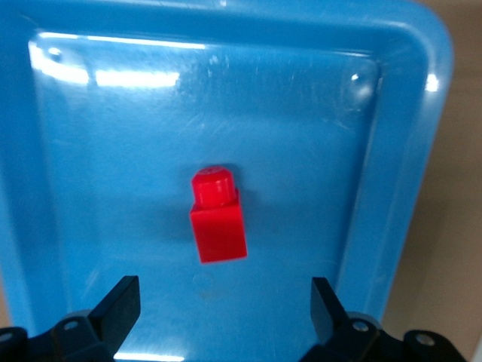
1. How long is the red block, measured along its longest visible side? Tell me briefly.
6.3 centimetres or so.
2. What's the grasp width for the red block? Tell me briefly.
Around 3.3 centimetres across.
